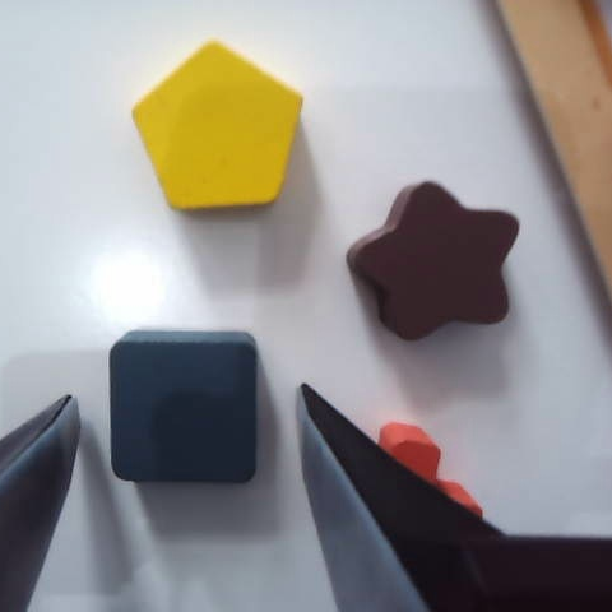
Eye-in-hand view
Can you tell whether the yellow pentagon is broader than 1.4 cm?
Yes.

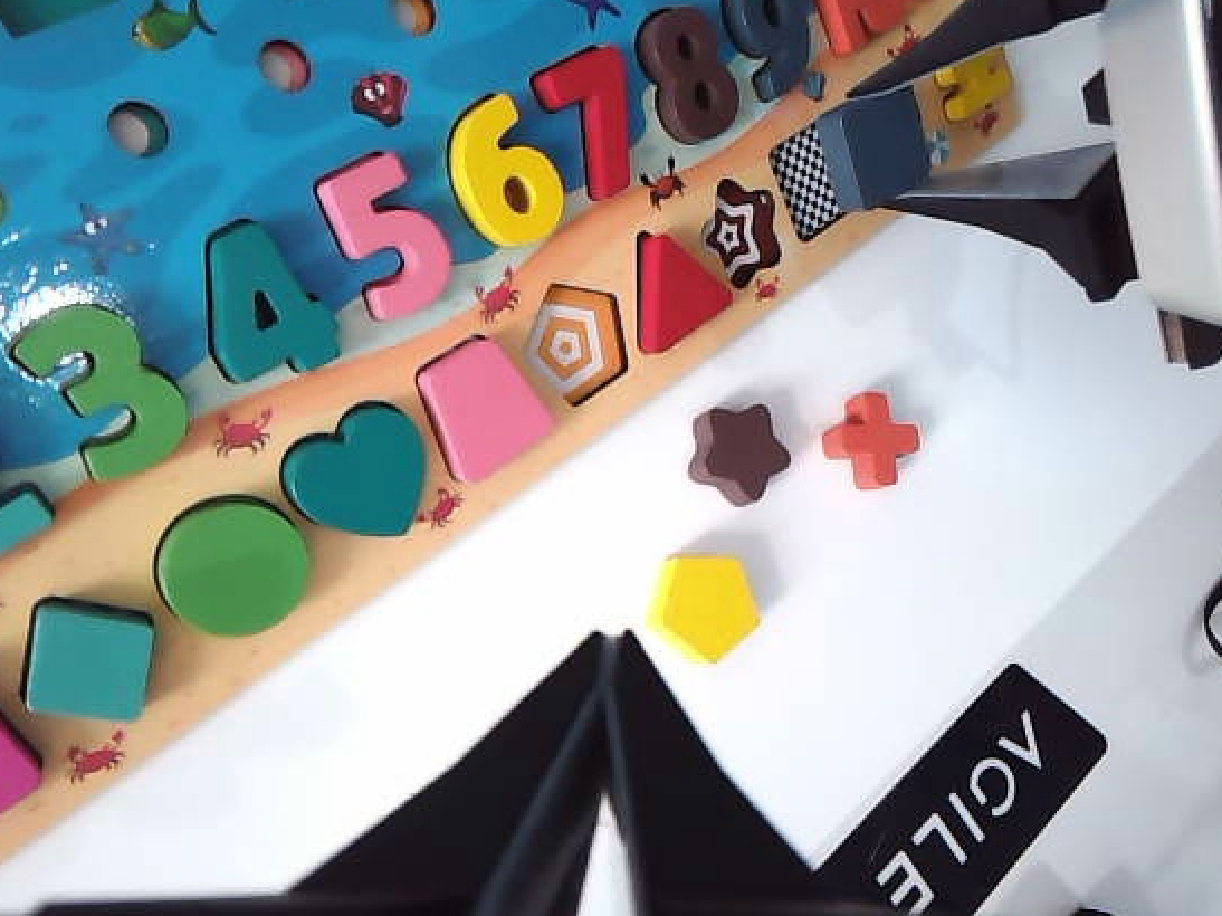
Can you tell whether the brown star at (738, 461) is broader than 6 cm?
No.

